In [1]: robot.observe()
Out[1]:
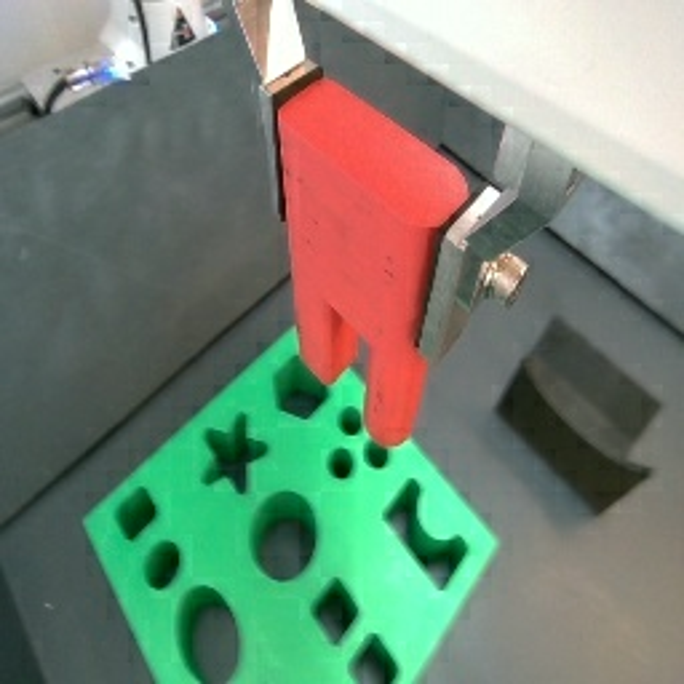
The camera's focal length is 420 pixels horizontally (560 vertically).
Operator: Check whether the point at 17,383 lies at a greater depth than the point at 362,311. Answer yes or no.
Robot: Yes.
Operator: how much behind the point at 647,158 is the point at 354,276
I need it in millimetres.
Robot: 83 mm.
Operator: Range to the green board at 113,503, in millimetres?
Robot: 328 mm.
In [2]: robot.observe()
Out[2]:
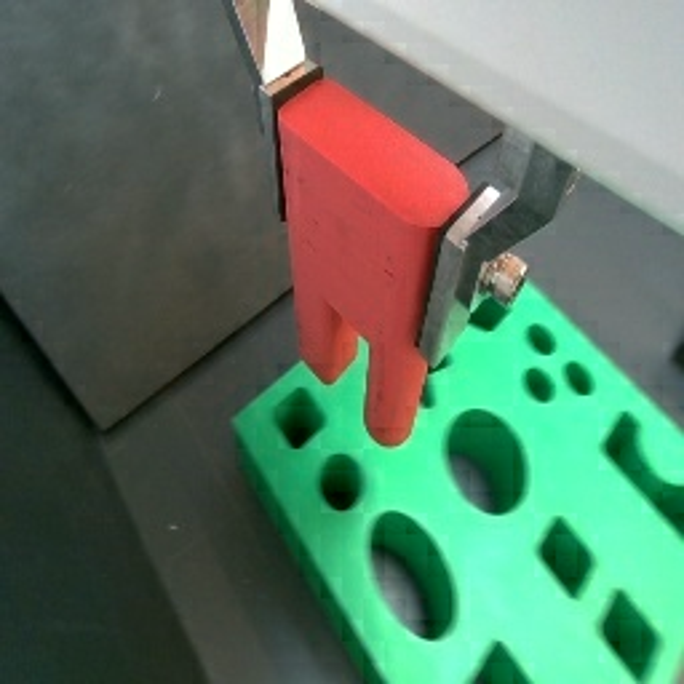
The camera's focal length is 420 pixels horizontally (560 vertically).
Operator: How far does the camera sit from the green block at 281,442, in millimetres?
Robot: 249 mm.
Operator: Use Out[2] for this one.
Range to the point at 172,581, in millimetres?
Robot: 256 mm.
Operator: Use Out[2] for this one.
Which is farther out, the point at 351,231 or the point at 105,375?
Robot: The point at 105,375.
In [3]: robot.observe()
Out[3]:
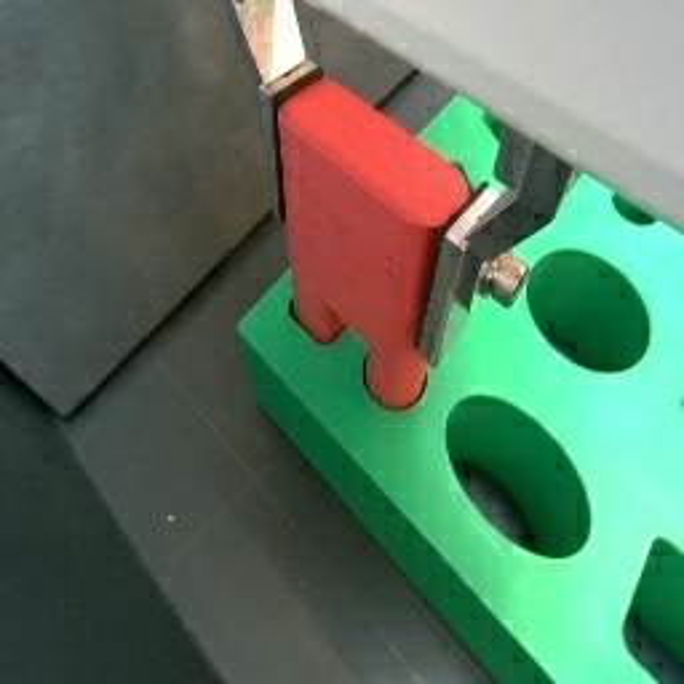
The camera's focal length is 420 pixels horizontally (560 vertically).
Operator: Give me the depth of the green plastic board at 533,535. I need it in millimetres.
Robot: 185 mm.
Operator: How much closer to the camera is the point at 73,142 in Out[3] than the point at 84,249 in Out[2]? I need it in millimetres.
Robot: 55 mm.
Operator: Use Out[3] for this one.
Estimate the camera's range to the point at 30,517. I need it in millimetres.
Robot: 149 mm.
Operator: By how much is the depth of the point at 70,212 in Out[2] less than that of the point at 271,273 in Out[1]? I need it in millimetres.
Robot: 234 mm.
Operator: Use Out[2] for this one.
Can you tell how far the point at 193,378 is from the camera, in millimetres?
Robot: 322 mm.
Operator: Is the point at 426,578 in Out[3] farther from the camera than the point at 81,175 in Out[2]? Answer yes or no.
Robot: No.
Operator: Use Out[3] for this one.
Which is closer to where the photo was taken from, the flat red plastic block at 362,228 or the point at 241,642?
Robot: The flat red plastic block at 362,228.
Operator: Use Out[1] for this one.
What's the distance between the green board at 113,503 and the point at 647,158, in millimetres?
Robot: 365 mm.
